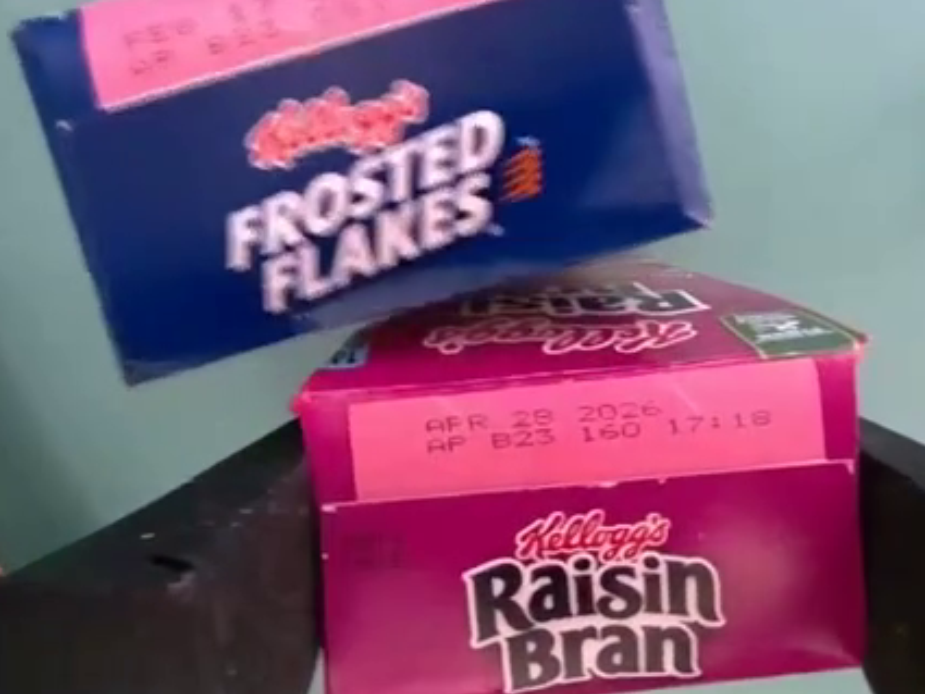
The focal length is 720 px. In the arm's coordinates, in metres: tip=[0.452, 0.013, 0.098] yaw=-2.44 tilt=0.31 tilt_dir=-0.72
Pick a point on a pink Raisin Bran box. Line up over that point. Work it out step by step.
Pink Raisin Bran box: at (593, 501)
Where the gripper would land: (596, 438)
Error right in the image ≈ -0.002 m
Error up in the image ≈ -0.001 m
Image right, in the arm's axes = (cos(yaw), sin(yaw)) = (cos(-2.44), sin(-2.44)) = (-0.764, -0.645)
Image up, in the arm's axes = (-sin(yaw), cos(yaw)) = (0.645, -0.764)
Move = error right × image right + error up × image up = -0.002 × (-0.764, -0.645) + (-0.001) × (0.645, -0.764) = (0.001, 0.002) m
Goal = tip + move = (0.452, 0.013) + (0.001, 0.002) = (0.453, 0.015) m
Distance to move = √(0.001² + 0.002²) = 0.002 m
Lined up to begin with (within 0.02 m)? 0.002 < 0.02, so yes
